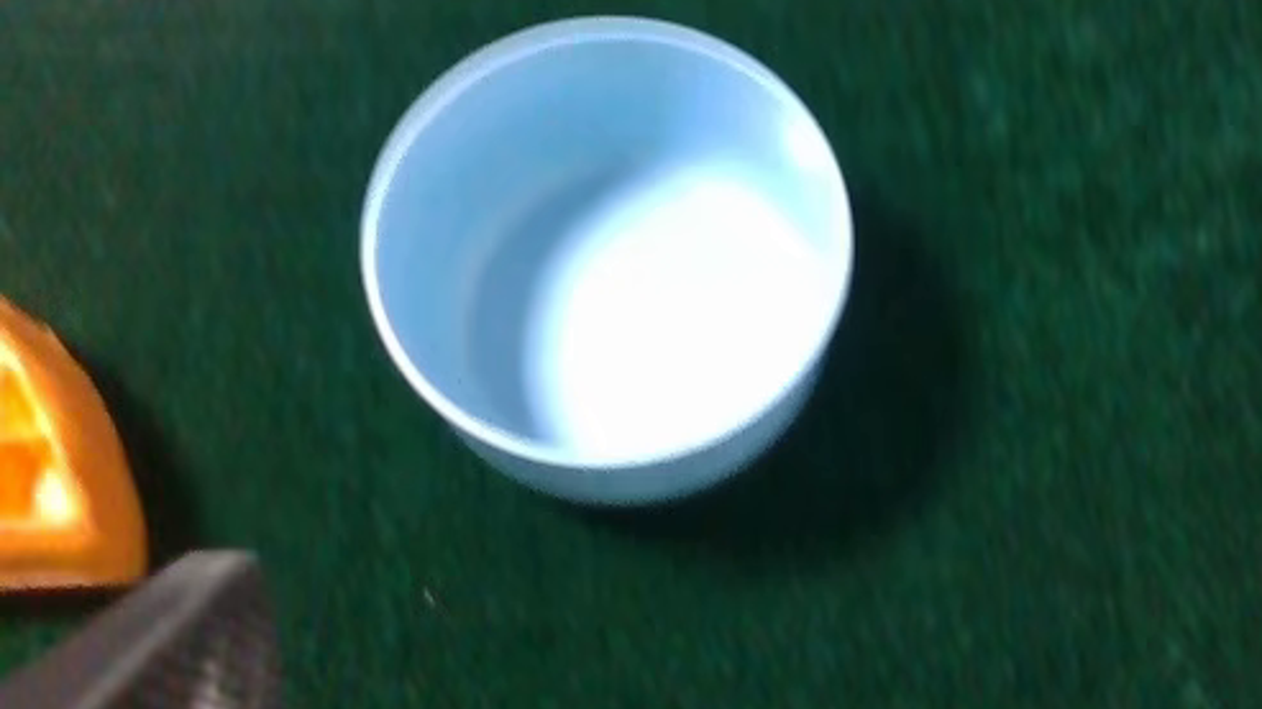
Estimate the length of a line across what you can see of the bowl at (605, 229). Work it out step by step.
True size ≈ 12.1 cm
Opposite edges: (440, 79), (788, 427)
Apparent size = √((788 − 440)² + (427 − 79)²) = 492 px
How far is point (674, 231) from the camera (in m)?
0.427
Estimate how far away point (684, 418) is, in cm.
40.6
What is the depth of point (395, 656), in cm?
37.9
